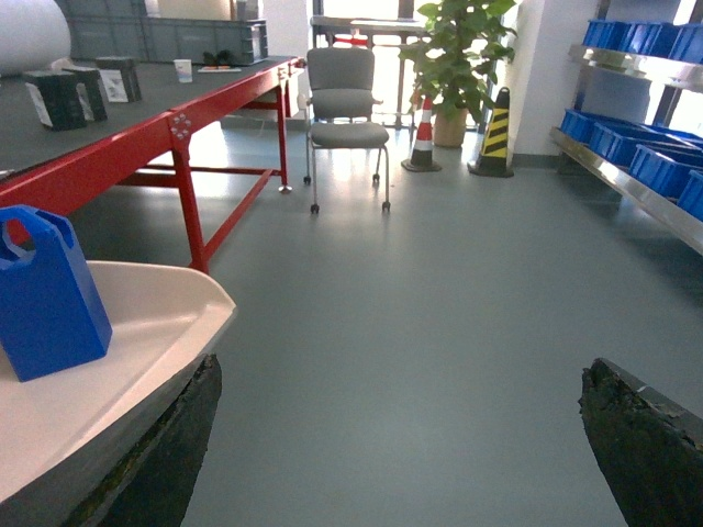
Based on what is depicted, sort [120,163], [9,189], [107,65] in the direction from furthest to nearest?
[107,65], [120,163], [9,189]

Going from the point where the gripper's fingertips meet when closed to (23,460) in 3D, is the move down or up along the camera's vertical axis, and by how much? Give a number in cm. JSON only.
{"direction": "down", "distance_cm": 6.4}

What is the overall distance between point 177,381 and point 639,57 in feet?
10.17

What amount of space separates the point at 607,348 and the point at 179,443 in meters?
2.00

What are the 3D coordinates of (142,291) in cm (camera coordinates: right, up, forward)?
(-14.6, -1.3, 29.1)

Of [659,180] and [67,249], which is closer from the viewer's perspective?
[67,249]

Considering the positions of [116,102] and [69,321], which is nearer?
[69,321]

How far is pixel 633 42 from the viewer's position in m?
2.57

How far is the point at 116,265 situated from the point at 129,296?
0.02 metres

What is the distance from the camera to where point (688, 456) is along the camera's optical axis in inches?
2.77

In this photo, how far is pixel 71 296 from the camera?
0.801 feet

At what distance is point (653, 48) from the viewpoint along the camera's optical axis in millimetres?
2369

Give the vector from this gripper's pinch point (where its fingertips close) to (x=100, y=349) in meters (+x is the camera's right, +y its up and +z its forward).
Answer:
(-0.165, -0.024, 0.158)

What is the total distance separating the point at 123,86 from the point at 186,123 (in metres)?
0.26

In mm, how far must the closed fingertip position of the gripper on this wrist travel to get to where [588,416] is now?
42

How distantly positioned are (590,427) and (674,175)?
2574 millimetres

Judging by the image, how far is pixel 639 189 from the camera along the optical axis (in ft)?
7.71

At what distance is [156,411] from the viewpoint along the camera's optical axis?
77 millimetres

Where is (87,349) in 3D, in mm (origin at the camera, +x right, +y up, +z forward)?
(-161, -46, 256)

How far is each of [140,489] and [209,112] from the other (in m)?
1.81

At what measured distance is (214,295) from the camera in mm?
300

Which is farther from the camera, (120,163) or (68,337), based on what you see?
(120,163)

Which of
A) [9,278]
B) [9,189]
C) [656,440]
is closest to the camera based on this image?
[656,440]

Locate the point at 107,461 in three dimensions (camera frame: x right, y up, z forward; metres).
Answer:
(-0.039, -0.029, 0.066)

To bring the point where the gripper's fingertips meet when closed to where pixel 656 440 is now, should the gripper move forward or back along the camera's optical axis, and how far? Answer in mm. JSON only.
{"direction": "back", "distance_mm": 25}

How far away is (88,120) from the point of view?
121.5 cm

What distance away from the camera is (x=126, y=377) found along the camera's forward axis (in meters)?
0.25
